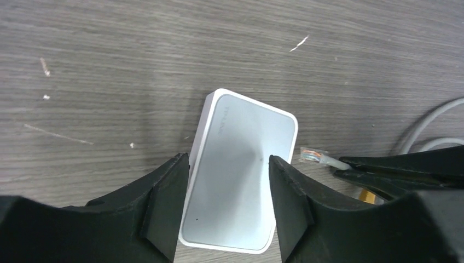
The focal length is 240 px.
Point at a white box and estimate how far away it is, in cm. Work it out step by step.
Location: (247, 131)
Edge pixels: (218, 249), (254, 99)
Size in pixels = √((254 - 218)² + (249 - 99)²) = 154 px
Real size ≈ 10.2 cm
Depth = focal length · real size / size in pixels = 240 · 10.2 / 154 = 15.9 cm
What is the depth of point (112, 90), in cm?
15.2
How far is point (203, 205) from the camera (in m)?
0.15
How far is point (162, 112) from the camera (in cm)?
16.3
